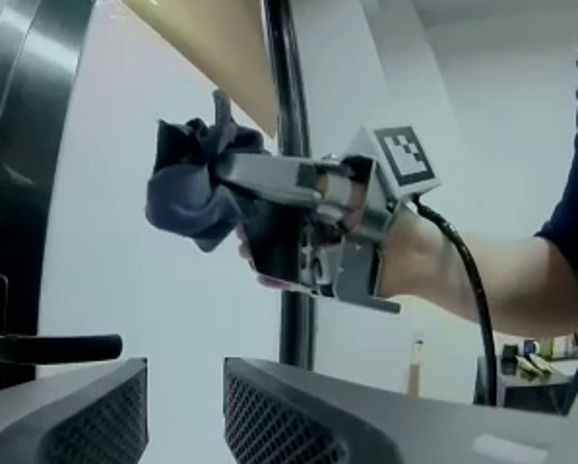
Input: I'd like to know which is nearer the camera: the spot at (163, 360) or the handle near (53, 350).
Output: handle near (53, 350)
